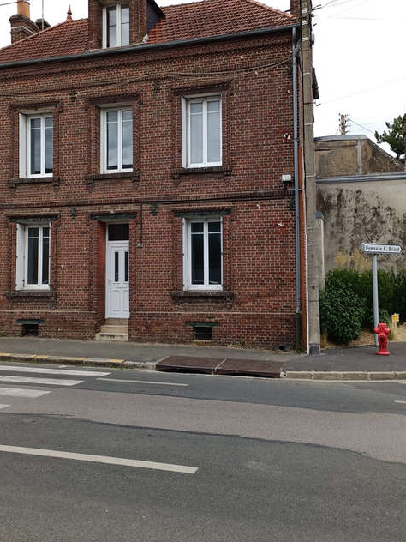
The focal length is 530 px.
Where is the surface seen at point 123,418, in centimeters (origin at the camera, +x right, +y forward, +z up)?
(-96, 653, -180)

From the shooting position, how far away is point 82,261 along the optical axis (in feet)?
46.2

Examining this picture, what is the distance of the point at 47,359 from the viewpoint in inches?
453

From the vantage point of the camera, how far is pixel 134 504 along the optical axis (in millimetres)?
4064

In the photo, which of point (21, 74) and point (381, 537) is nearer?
point (381, 537)

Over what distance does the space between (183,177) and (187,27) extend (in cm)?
417

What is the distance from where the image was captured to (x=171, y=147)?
1348 centimetres

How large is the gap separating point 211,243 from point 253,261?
53.7 inches

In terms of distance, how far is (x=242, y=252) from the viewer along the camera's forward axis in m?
13.0

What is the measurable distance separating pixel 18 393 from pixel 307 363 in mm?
5627

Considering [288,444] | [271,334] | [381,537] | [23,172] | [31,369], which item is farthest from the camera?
[23,172]

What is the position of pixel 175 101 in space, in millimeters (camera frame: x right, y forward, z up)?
(-721, 13428, 4379)

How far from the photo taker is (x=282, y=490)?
14.3ft

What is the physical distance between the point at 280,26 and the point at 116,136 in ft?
16.9

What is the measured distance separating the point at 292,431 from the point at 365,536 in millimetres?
2428

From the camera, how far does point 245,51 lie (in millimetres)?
12897

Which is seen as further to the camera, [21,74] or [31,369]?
[21,74]

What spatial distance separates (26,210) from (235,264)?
6.05m

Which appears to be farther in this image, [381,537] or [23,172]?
[23,172]

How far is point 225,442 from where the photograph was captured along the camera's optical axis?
5.58 m

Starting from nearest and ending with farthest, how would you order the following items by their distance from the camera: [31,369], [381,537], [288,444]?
1. [381,537]
2. [288,444]
3. [31,369]

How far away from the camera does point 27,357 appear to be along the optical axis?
1167 centimetres

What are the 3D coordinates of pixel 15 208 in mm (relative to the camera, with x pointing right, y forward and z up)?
(-5180, 14612, 1727)
